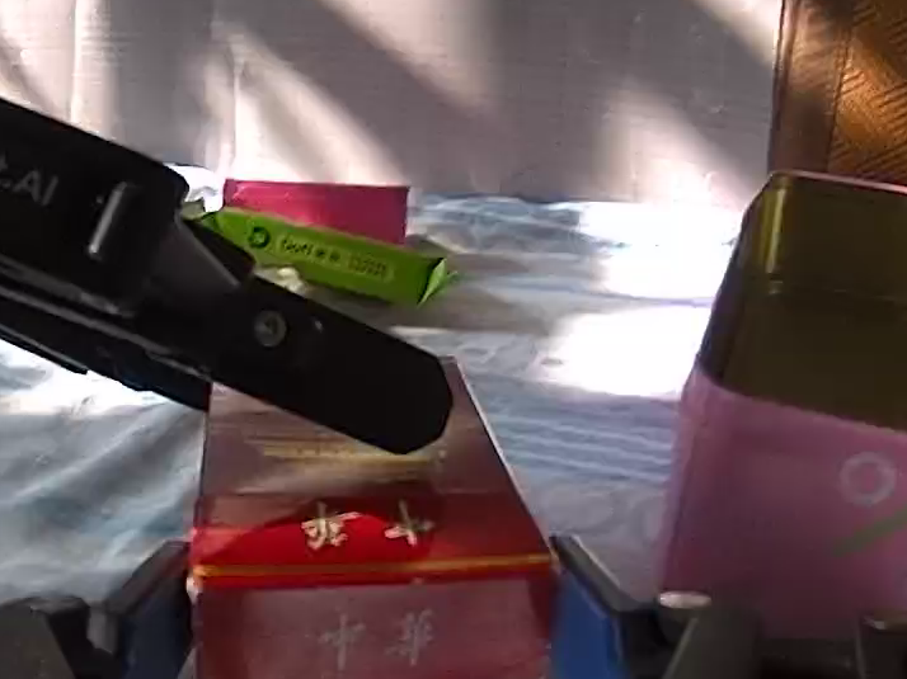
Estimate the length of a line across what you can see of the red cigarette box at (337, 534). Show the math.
Real size ≈ 4.5 cm
Edge pixels: (191, 546), (532, 520)
Size in pixels = √((532 − 191)² + (546 − 520)²) = 342 px
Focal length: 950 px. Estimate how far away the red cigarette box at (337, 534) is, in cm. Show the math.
Depth = focal length × real size / size in pixels = 950 × 4.5 / 342 = 12.5 cm
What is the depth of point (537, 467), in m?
0.317
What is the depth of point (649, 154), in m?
0.539
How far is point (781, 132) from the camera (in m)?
0.495
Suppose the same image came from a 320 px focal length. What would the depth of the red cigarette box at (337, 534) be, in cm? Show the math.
Depth = focal length × real size / size in pixels = 320 × 4.5 / 342 = 4.2 cm
